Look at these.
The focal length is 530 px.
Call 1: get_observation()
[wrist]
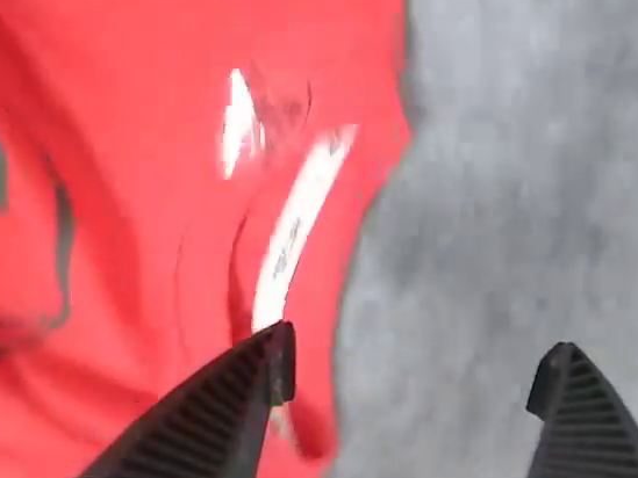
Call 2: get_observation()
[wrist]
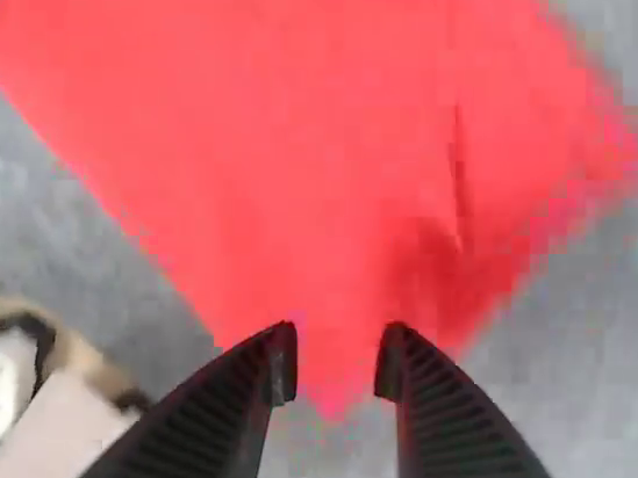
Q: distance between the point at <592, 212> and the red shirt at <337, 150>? 10.1 cm
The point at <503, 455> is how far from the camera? 8.6 cm
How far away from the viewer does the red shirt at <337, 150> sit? 18.7 cm
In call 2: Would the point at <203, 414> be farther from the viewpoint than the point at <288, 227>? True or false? false
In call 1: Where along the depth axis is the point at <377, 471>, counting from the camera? 21.0 cm
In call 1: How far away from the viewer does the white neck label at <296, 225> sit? 18.7 cm
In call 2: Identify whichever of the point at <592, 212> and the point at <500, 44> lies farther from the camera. the point at <592, 212>
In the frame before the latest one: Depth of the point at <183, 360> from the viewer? 19.7 cm
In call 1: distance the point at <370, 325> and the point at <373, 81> 8.7 cm
